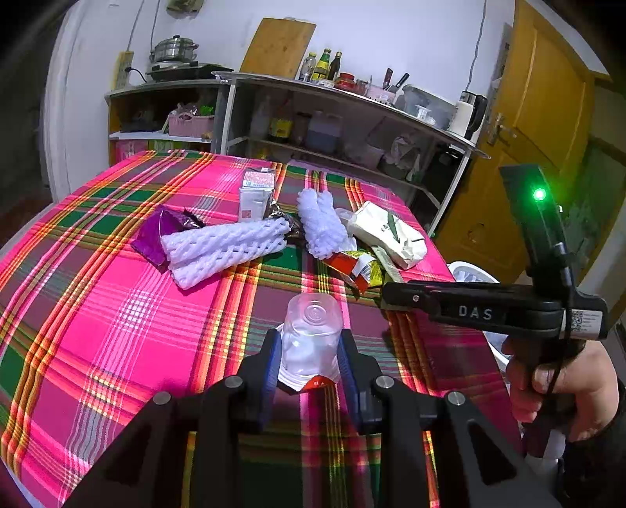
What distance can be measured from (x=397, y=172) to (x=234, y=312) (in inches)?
48.04

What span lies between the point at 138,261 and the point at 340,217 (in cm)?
20.4

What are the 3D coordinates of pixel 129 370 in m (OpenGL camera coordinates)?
(-0.112, -0.060, -0.109)

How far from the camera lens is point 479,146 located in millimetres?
838

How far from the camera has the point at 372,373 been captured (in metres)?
0.09

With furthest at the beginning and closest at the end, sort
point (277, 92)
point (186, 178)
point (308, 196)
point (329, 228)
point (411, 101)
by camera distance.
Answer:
point (277, 92) → point (411, 101) → point (186, 178) → point (308, 196) → point (329, 228)

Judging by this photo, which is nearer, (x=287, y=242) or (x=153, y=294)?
(x=153, y=294)

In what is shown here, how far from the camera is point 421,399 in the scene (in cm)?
7.0

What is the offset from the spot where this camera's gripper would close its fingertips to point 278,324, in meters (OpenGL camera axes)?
(-0.022, -0.002, -0.039)

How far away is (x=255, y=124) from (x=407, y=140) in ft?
2.45

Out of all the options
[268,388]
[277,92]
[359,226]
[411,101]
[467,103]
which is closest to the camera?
[268,388]

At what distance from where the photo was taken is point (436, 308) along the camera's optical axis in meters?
0.13

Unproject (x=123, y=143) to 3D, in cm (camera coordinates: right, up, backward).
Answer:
(-99.9, 69.1, -84.6)

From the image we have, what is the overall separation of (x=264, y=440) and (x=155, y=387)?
0.07m

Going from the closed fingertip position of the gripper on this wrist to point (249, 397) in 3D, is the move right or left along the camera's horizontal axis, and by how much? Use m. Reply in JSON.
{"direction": "left", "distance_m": 0.021}

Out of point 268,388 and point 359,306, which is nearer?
point 268,388

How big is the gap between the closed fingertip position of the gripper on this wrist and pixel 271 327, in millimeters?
44

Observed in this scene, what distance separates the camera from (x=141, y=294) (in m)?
0.15

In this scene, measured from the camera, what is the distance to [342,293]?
21.1cm

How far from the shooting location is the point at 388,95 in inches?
37.24

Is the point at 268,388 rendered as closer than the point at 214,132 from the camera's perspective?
Yes

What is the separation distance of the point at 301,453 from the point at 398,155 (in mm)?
1264

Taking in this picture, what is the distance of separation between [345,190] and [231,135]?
82.3 centimetres

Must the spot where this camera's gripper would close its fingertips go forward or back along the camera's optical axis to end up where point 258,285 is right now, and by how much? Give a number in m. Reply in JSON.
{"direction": "forward", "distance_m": 0.063}

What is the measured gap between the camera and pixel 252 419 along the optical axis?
66 mm

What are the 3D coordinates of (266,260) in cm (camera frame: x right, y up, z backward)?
(-4.0, 1.2, -21.9)

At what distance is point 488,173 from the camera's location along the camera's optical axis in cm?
88.6
